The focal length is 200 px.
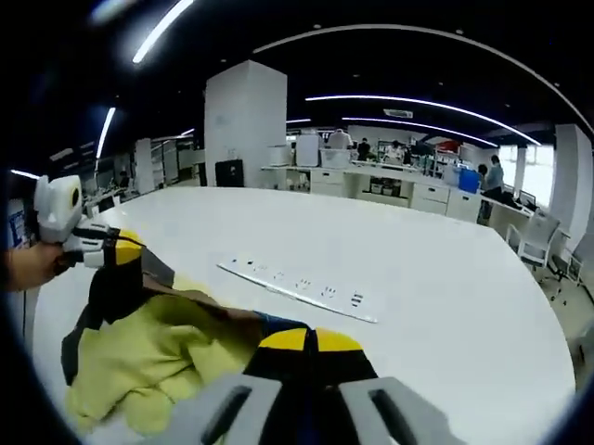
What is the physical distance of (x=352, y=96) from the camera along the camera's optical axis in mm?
3584

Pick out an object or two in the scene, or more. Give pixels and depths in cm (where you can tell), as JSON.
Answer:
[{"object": "long pale strip", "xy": [297, 287], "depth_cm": 28.8}, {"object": "garment", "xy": [158, 362]}]

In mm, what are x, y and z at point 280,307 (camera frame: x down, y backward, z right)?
(94, -250, -36)

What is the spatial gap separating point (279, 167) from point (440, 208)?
187.2 centimetres

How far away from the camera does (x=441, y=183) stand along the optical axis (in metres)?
1.820

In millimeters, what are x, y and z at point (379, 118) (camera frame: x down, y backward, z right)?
(-3610, -4824, 2160)

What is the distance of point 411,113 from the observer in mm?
4197

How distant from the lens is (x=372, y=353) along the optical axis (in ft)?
0.587

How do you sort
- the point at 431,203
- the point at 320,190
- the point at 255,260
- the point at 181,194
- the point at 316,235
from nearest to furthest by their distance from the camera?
the point at 255,260 → the point at 316,235 → the point at 181,194 → the point at 431,203 → the point at 320,190

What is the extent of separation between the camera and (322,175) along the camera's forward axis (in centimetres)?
203.7

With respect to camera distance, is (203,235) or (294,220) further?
(294,220)

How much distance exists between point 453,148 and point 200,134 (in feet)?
20.582

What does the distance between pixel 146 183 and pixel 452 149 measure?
9053 mm

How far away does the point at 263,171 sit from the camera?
2.609 metres

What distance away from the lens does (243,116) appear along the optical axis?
213.5cm

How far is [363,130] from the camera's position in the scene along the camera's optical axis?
5320 mm

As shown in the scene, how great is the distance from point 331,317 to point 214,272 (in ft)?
0.713

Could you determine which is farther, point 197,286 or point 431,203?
point 431,203
